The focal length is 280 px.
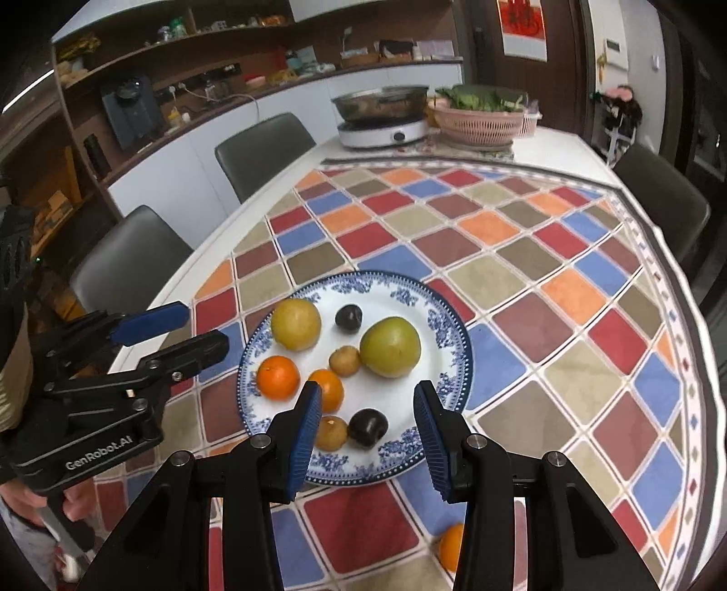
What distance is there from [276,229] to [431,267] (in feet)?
0.897

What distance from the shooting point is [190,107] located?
952 mm

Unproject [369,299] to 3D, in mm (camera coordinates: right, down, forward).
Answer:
(2, -14, 291)

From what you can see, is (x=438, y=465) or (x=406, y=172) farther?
(x=406, y=172)

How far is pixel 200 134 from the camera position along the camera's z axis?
2.587ft

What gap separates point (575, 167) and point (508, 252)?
0.449 meters

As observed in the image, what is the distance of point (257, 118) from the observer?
1.020 m

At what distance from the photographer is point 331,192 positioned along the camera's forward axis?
494 mm

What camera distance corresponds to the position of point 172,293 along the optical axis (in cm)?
39.5

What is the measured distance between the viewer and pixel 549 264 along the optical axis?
0.936 ft

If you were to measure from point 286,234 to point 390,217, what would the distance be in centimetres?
16.6

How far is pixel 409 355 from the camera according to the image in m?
0.210

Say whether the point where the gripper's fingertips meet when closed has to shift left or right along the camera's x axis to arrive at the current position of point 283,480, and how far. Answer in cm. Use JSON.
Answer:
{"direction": "left", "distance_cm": 2.5}

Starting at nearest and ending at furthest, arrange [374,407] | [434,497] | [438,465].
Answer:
[438,465] < [434,497] < [374,407]

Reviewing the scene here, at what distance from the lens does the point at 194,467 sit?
63 mm

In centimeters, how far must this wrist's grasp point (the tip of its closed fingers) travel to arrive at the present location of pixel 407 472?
10.2

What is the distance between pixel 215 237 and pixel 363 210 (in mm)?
304

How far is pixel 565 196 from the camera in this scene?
0.378m

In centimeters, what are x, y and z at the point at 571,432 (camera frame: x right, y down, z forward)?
(16.7, 9.7, 16.9)

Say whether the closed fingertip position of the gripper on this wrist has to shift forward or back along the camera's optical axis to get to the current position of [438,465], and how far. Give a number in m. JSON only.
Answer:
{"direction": "back", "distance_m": 0.050}

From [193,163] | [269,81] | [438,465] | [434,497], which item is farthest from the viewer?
[269,81]

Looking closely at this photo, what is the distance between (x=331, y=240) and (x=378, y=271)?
120mm

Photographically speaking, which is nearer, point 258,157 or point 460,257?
point 460,257

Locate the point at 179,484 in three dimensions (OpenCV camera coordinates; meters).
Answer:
(-0.052, 0.048, 0.054)

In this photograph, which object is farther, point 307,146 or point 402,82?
point 402,82

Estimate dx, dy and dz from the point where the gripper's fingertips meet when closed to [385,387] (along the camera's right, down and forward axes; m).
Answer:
(0.014, 0.026, 0.100)

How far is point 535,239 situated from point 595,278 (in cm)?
9.7
